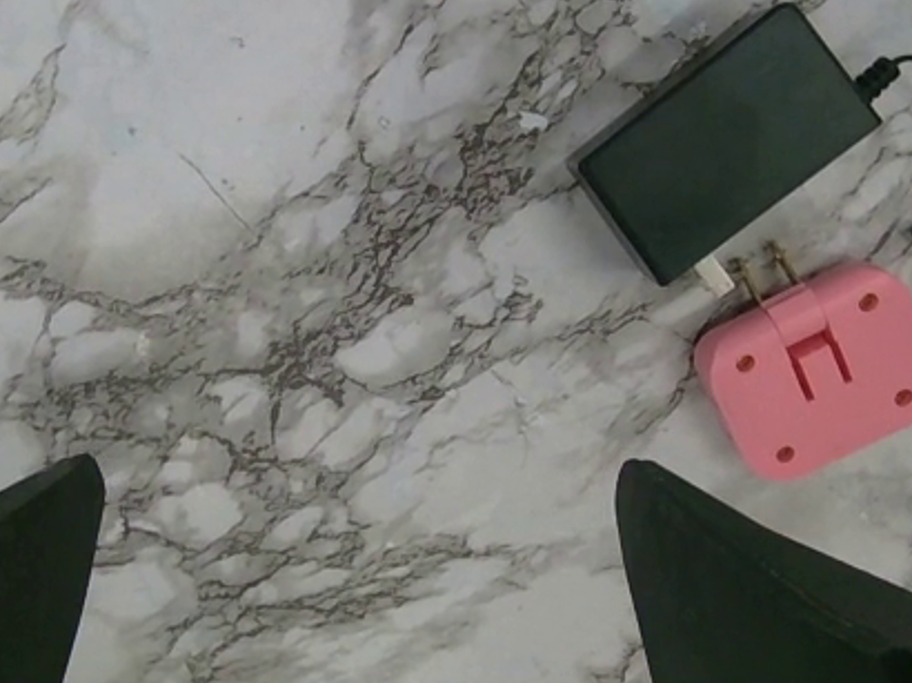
Prompt: Please tell me the depth of the pink plug block at pixel <813, 363> as seen from the camera.
Response: approx. 0.268 meters

Prompt: How far are the gripper fingertips from the black adapter at pixel <724, 139>?
Response: approx. 0.155 meters

Prompt: Which way should I jog the tool to line it up with the pink plug block at pixel <813, 363>, left or right?
Response: right

